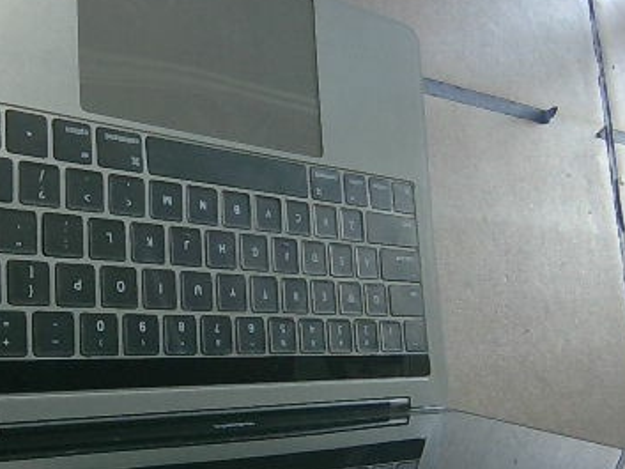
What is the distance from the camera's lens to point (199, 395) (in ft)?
1.090

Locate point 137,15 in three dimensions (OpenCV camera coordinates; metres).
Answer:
(-0.074, -0.093, 0.346)

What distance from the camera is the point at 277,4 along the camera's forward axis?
0.410 metres

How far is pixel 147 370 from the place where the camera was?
0.317 metres

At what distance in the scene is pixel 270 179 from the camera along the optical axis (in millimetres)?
384

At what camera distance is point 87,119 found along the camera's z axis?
0.319m

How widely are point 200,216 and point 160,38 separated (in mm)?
79

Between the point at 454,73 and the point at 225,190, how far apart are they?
21.9 cm

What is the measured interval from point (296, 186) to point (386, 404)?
0.118 meters

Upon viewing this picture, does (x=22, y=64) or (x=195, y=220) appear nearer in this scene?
(x=22, y=64)

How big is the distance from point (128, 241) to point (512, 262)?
0.953 feet

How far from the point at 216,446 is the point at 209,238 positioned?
91 millimetres

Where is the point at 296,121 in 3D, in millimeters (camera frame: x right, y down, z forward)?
(-8, -55, 404)

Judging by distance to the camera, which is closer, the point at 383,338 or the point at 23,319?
the point at 23,319

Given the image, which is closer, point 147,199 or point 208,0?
point 147,199

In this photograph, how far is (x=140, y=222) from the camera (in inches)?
12.92

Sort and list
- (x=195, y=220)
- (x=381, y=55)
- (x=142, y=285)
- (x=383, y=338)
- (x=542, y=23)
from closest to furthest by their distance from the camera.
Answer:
(x=142, y=285)
(x=195, y=220)
(x=383, y=338)
(x=381, y=55)
(x=542, y=23)

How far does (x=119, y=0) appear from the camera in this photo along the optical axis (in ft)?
1.119

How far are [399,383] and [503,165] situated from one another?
0.190m

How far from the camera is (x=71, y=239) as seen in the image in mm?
303

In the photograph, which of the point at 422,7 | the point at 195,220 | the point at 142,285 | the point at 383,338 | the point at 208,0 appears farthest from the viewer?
the point at 422,7

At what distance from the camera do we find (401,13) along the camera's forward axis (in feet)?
1.628

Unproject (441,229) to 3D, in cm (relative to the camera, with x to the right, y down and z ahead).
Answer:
(7.4, -0.3, 48.9)
